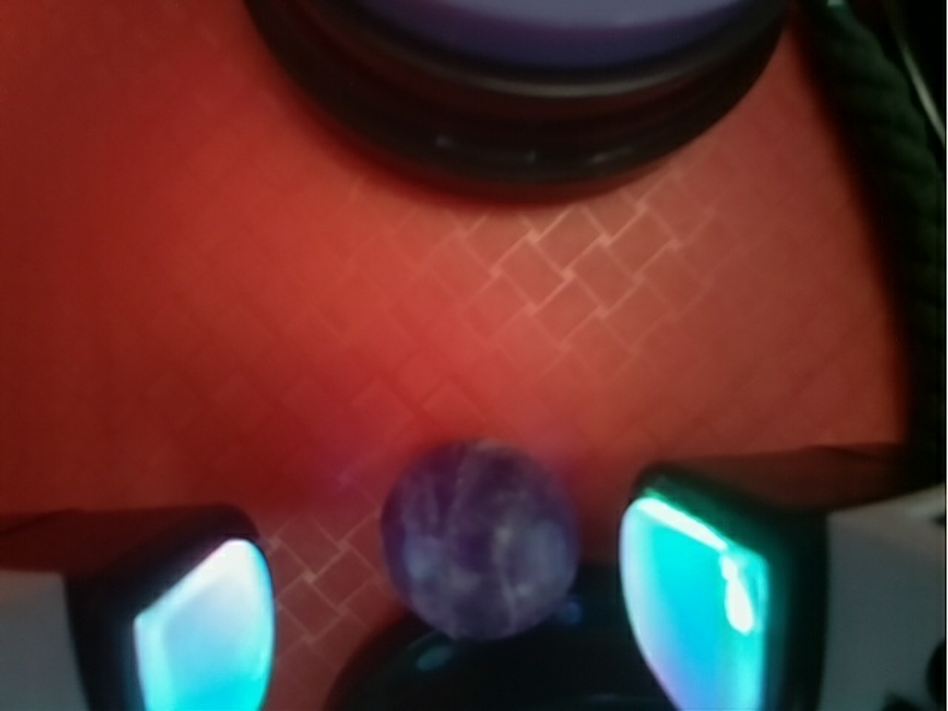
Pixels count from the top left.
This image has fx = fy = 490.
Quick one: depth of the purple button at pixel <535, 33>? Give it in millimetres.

47

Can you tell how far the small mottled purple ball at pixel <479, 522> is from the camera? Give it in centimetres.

5.7

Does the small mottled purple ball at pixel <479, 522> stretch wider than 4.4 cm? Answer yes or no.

No

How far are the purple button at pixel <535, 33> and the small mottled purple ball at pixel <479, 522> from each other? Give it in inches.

2.1

